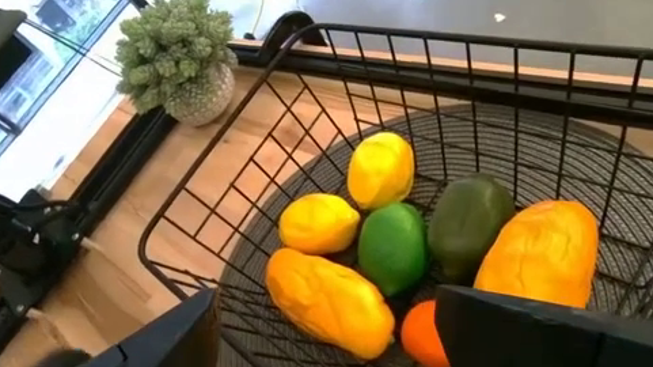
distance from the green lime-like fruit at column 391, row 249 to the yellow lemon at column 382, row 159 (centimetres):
7.7
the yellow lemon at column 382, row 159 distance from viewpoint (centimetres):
34.4
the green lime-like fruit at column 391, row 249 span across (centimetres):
4.8
